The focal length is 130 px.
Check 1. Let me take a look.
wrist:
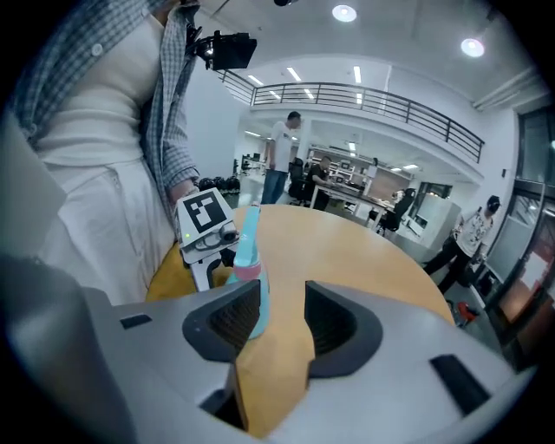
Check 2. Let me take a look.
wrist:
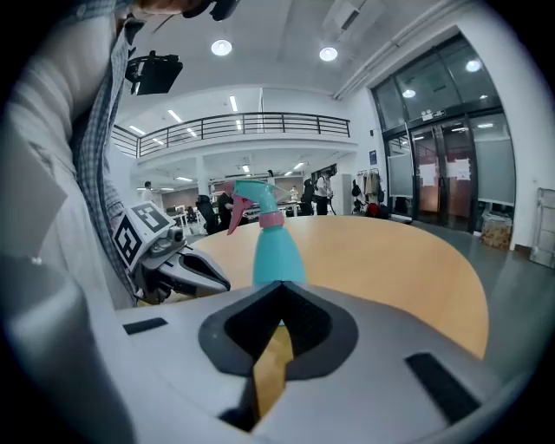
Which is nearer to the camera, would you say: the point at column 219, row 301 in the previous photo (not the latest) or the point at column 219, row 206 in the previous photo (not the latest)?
point at column 219, row 301 in the previous photo (not the latest)
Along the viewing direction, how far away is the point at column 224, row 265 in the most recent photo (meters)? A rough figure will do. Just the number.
0.32
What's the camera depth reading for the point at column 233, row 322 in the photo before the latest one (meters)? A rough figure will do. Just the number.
0.07
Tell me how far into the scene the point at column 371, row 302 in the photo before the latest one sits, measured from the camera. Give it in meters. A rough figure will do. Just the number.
0.06
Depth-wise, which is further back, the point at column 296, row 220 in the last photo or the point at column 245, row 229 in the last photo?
point at column 296, row 220 in the last photo
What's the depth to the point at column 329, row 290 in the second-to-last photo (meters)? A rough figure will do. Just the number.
0.09
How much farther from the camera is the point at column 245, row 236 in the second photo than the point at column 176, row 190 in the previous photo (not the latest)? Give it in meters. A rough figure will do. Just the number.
0.36
